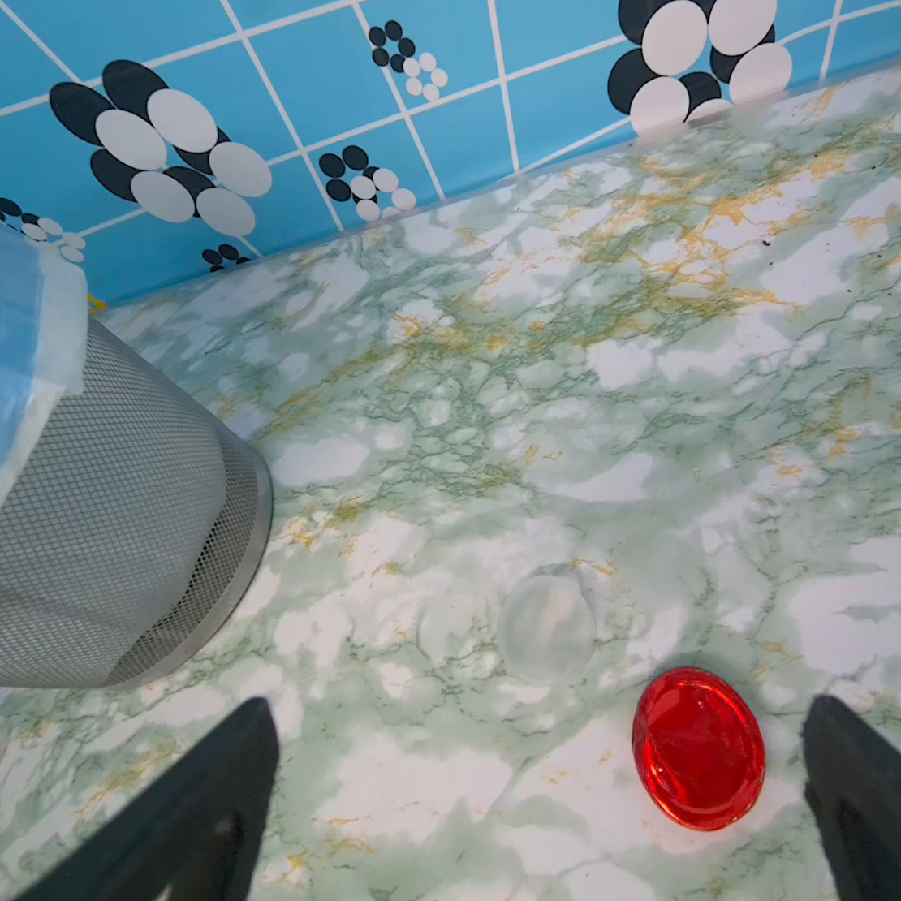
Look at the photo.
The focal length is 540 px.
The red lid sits 10.3 inches from the camera.
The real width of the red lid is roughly 2.4 inches.
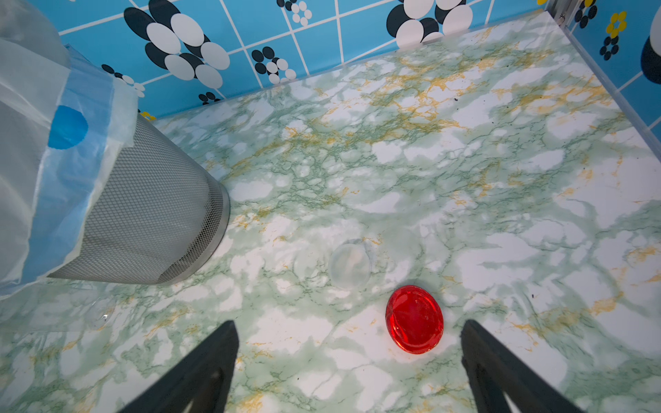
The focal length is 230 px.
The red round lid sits 10.1 inches from the camera.
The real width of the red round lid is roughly 2.4 inches.
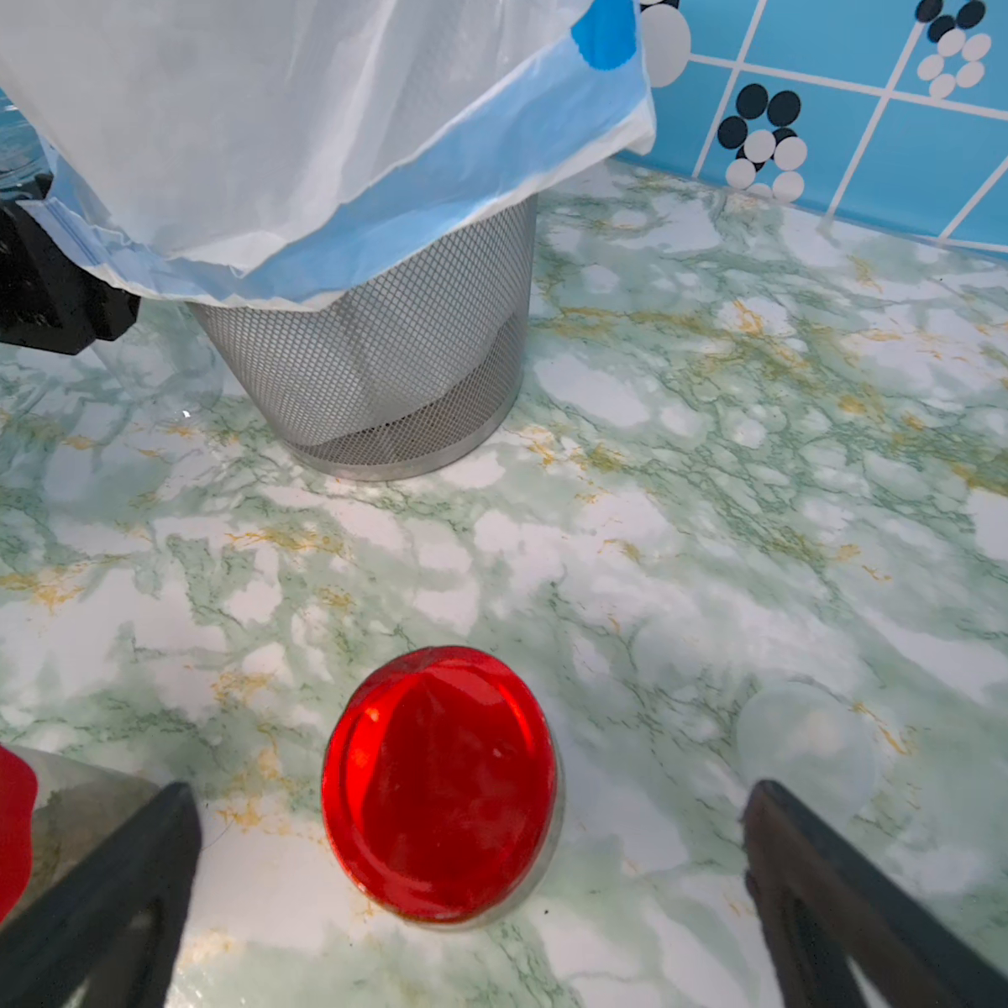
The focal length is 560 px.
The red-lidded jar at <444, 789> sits 5.7 inches from the camera.
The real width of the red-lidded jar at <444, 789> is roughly 2.4 inches.
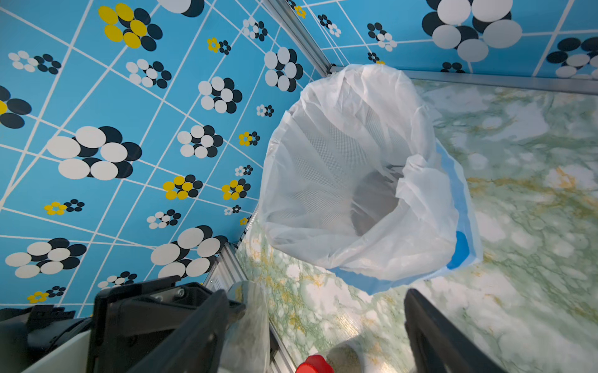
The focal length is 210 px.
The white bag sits 18.3 inches from the camera.
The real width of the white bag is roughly 8.5 inches.
